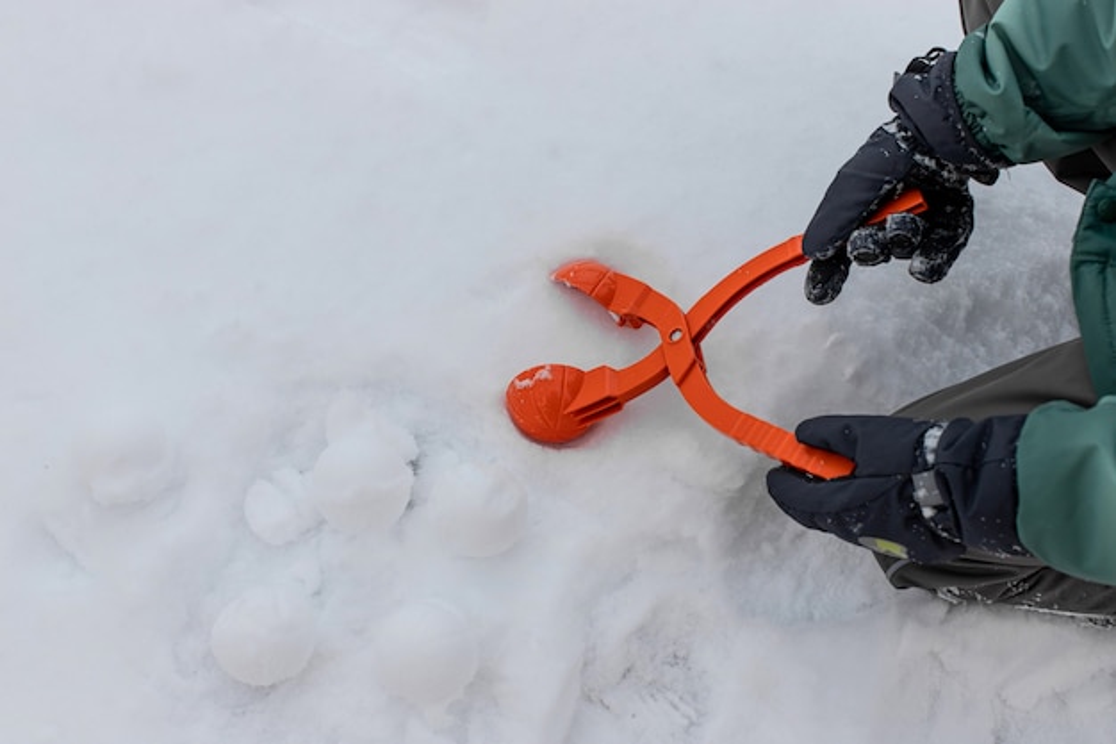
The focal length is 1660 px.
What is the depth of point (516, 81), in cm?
141.3
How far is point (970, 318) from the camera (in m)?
1.367
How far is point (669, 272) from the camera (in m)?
1.334
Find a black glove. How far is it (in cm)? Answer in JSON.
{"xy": [910, 486], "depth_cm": 109.5}
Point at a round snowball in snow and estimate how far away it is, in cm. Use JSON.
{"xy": [426, 653], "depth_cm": 115.8}
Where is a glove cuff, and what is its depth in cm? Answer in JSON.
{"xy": [979, 484], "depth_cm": 105.6}
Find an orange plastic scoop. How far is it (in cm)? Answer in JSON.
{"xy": [676, 359], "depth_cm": 122.5}
